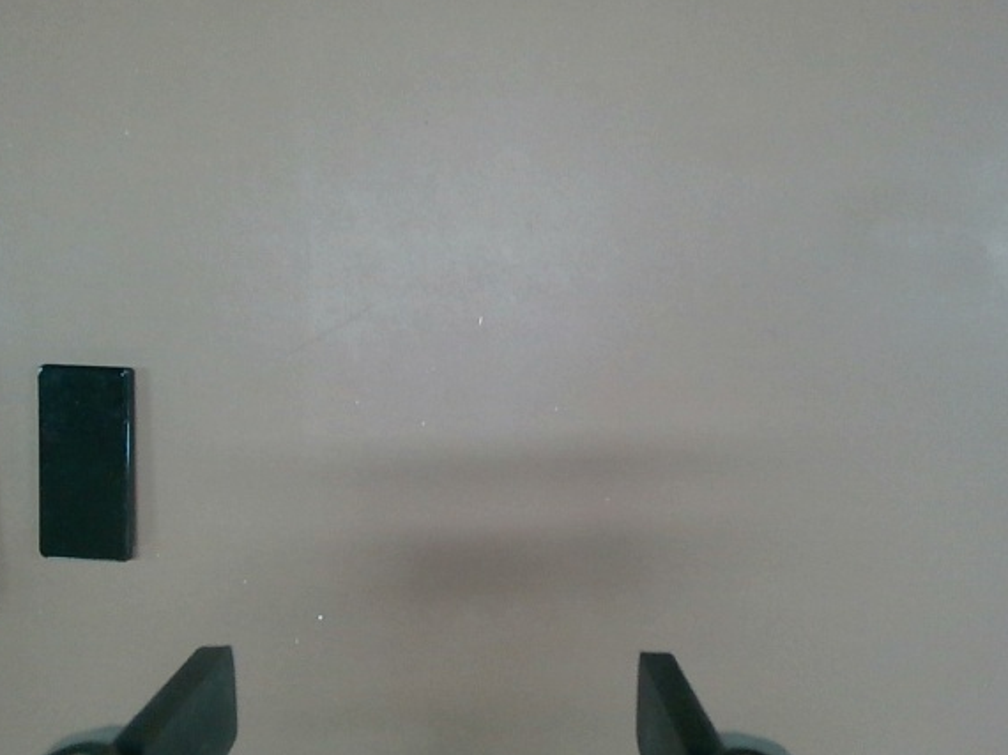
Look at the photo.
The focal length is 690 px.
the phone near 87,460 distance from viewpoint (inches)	21.3
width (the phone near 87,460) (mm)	75
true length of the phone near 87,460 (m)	0.154
